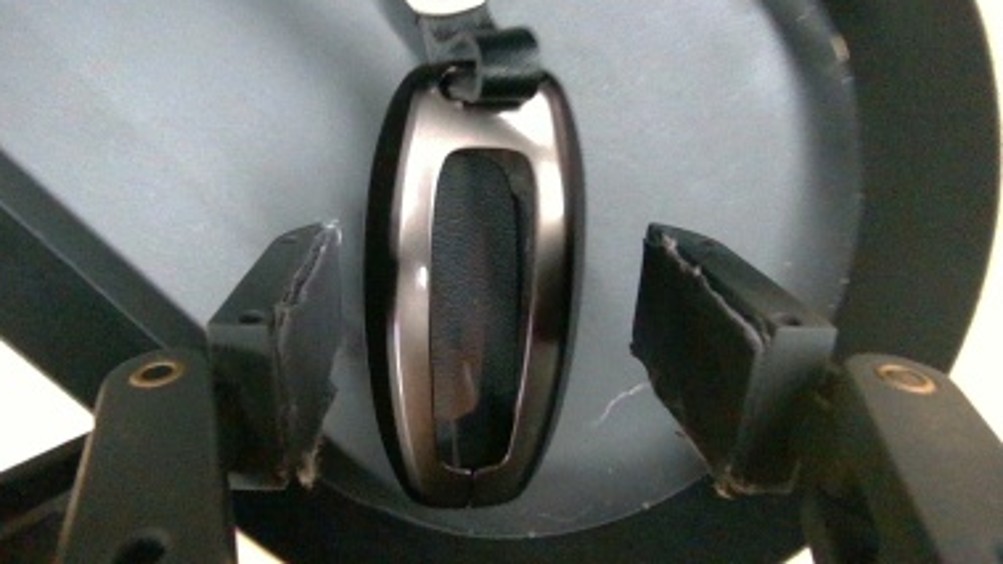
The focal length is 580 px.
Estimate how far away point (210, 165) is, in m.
0.12
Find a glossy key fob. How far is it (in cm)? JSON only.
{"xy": [475, 197], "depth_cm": 10.5}
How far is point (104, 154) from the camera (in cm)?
11.4
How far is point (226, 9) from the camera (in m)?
0.11
